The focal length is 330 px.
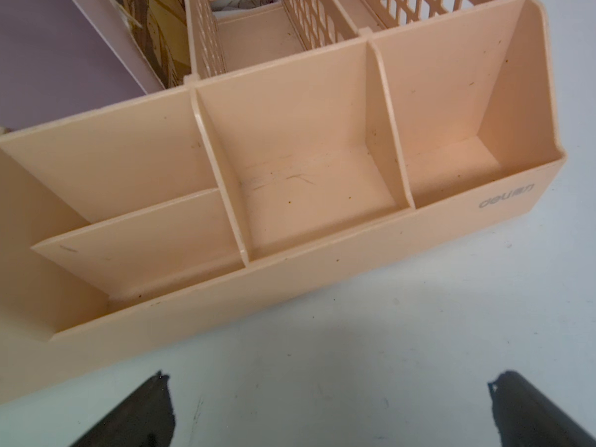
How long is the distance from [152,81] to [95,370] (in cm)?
13.9

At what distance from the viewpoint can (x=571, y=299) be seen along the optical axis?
0.158 m

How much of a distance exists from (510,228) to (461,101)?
7.6 cm

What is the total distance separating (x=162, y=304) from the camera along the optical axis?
150 mm

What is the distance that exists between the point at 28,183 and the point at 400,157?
164mm

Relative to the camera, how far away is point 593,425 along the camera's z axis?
13.3cm

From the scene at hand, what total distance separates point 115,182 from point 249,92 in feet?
0.259

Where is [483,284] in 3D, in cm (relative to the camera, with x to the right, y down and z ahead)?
(10.1, 3.1, 17.1)

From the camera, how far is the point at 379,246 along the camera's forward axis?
0.534ft

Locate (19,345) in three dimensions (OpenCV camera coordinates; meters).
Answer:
(-0.108, 0.044, 0.147)

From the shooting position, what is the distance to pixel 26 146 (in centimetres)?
15.0

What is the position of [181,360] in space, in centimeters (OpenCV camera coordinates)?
(-5.9, 6.6, 18.5)

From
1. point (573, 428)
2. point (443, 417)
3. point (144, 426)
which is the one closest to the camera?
point (573, 428)

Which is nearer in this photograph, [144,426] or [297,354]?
[144,426]

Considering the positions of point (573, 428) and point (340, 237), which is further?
point (340, 237)

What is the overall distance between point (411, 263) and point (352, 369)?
0.205 feet

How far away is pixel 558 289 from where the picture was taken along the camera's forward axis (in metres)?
0.162

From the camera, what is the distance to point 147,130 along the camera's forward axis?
0.505ft

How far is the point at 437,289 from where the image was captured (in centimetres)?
17.5

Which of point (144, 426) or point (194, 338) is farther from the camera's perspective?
point (194, 338)

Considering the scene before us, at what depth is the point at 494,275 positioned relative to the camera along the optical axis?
0.565ft

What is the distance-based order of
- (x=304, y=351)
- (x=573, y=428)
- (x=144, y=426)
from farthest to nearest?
(x=304, y=351) > (x=144, y=426) > (x=573, y=428)

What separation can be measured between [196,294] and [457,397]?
0.125 m
